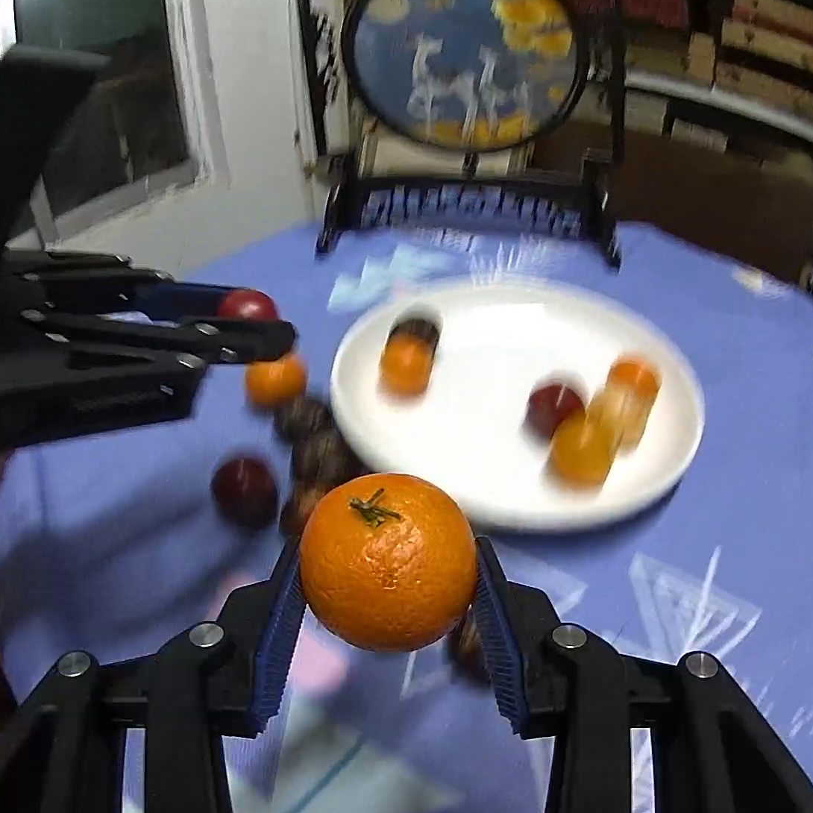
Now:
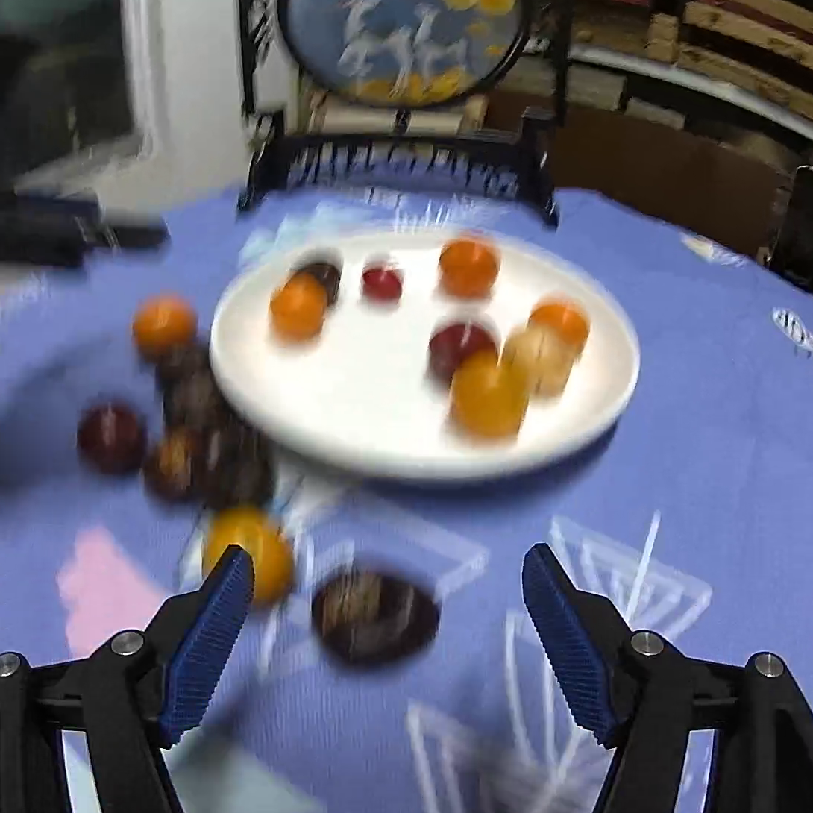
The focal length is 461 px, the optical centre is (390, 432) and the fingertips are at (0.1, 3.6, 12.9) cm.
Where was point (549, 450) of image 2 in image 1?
[634, 499]
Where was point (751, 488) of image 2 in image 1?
[801, 524]
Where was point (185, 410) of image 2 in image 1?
[315, 464]
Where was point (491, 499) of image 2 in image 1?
[585, 540]
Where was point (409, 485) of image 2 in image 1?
[519, 532]
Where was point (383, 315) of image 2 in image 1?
[480, 370]
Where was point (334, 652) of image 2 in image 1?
[472, 675]
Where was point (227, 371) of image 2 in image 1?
[357, 430]
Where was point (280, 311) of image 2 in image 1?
[391, 369]
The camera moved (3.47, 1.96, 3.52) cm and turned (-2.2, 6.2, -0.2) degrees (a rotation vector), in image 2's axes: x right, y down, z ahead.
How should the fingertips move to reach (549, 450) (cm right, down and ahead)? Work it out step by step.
Same point in image 1: (634, 499)
Lens distortion: too large to triangulate
Estimated depth ≈ 18.2 cm
Right of the camera ≈ 6.6 cm
Down from the camera ≈ 0.7 cm
Offset = (right, down, depth) - fingertips = (6.6, 0.7, 18.2) - (0.1, 3.6, 12.9) = (6.5, -2.9, 5.3) cm
Would closing now pinch that exact spot? no
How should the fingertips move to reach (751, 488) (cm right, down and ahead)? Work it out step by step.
Same point in image 1: (801, 524)
Lens distortion: too large to triangulate
Estimated depth ≈ 20.4 cm
Right of the camera ≈ 20.9 cm
Down from the camera ≈ 3.2 cm
Offset = (right, down, depth) - fingertips = (20.9, 3.2, 20.4) - (0.1, 3.6, 12.9) = (20.8, -0.4, 7.5) cm
Would closing now pinch that exact spot? no
